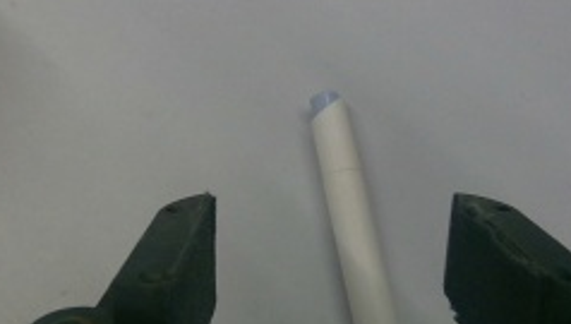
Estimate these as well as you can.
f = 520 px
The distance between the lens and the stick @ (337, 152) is 6.6 in.
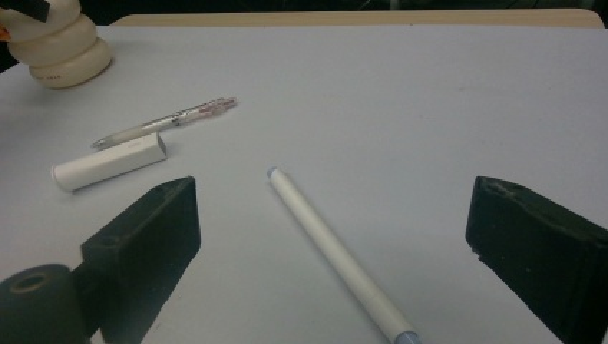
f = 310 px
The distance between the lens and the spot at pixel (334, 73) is 12.8 in.
